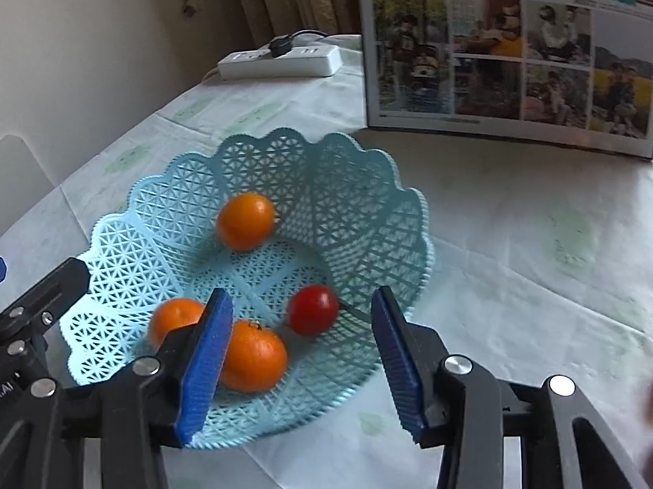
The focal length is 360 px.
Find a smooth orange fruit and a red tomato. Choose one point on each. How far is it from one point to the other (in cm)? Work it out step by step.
Smooth orange fruit: at (254, 364), depth ≈ 15.9 cm
Red tomato: at (310, 313), depth ≈ 18.3 cm
Gap across the image ≈ 3.3 cm
Depth gap = 18.3 − 15.9 = 2.4 cm
Straight-line distance = √(gap across the image² + depth gap²) = √(3.3² + 2.4²) = 4.1 cm
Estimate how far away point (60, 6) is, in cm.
53.5
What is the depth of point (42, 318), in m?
0.110
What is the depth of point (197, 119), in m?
0.443
